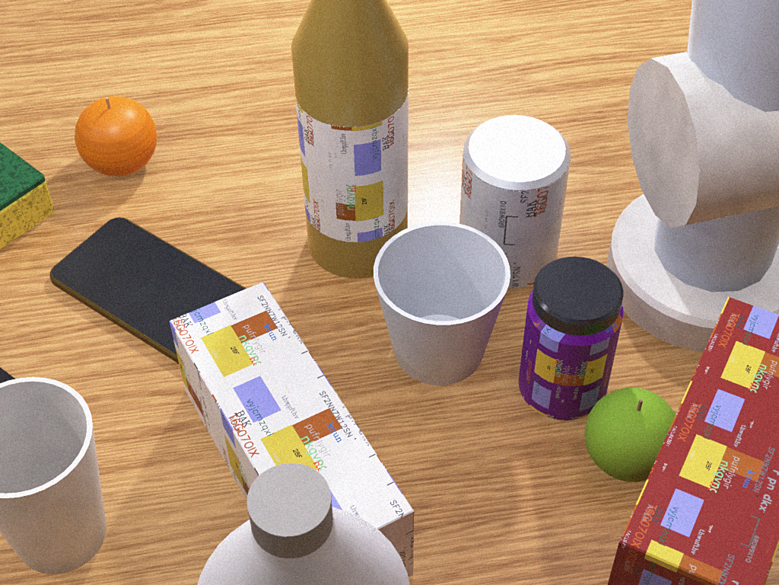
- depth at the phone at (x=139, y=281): 91 centimetres
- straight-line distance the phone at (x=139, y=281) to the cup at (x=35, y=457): 18 centimetres
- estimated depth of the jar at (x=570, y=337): 77 centimetres
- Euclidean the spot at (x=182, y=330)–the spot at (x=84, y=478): 13 centimetres
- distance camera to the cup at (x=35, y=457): 77 centimetres
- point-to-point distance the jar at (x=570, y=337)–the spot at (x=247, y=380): 20 centimetres
